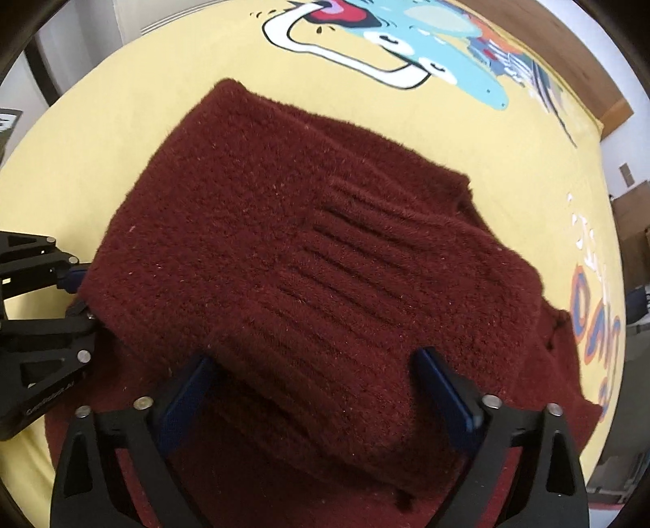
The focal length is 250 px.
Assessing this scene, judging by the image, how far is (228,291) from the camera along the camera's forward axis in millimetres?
114

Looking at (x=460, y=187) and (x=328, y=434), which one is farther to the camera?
(x=460, y=187)

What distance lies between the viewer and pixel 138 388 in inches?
3.70

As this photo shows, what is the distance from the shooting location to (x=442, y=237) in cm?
11.9

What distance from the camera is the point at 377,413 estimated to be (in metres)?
0.09

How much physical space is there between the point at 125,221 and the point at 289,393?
12.8 centimetres

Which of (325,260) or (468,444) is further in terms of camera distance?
(325,260)

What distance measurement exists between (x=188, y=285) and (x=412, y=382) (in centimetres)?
11.4

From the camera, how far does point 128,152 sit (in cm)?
13.1

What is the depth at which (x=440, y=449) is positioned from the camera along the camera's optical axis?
0.08m

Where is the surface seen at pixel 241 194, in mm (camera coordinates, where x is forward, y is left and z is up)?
(123, 42, 44)

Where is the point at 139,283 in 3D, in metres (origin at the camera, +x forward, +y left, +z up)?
(0.105, 0.095, -0.003)

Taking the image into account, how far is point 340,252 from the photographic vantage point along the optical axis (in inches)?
4.86

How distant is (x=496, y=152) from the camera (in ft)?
0.64

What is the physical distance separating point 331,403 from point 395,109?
224 millimetres

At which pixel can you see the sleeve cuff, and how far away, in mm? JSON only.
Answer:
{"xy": [366, 325], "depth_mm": 111}

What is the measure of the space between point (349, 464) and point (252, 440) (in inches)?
1.67
